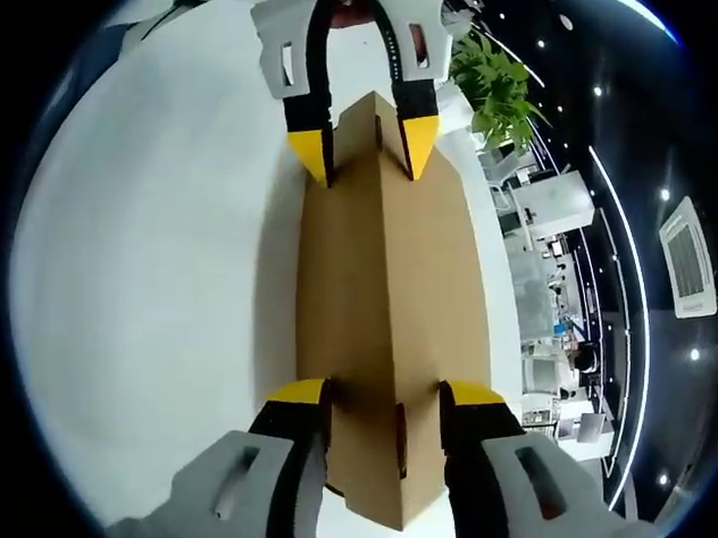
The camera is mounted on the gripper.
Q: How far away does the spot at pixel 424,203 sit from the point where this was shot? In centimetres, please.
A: approximately 15.4 centimetres
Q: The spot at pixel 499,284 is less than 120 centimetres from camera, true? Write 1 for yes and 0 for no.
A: 1
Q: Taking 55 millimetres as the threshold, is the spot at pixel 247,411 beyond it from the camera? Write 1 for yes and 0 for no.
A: 1
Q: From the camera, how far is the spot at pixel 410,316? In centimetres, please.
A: approximately 11.2 centimetres
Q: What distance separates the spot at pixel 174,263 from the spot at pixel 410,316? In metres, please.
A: approximately 0.142 metres
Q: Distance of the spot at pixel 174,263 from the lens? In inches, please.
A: approximately 4.6 inches
